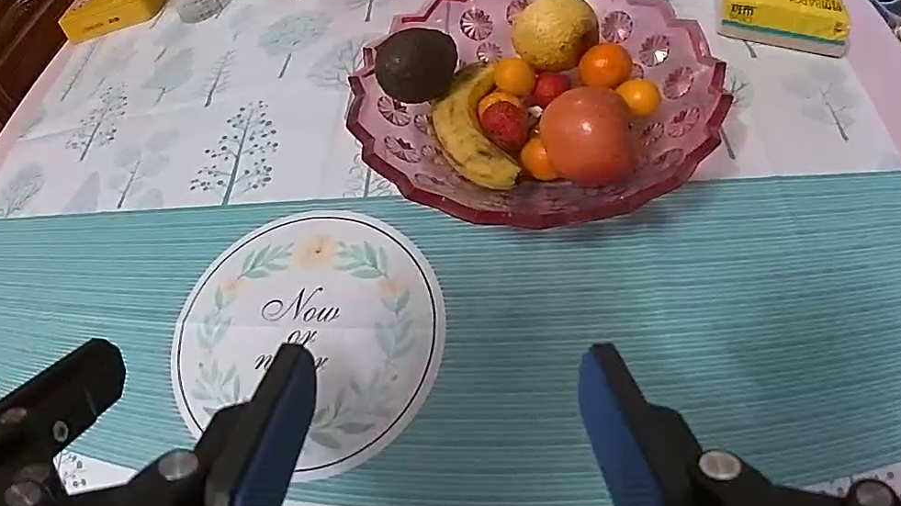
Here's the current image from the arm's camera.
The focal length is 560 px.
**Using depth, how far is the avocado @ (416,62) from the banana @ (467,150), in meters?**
~0.073 m.

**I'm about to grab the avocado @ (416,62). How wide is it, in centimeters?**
~6.1 cm.

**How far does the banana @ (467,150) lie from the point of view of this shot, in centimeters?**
~38.7 cm.

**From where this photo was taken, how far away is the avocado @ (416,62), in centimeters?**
~39.1 cm.

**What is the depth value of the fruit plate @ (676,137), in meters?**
~0.368 m.

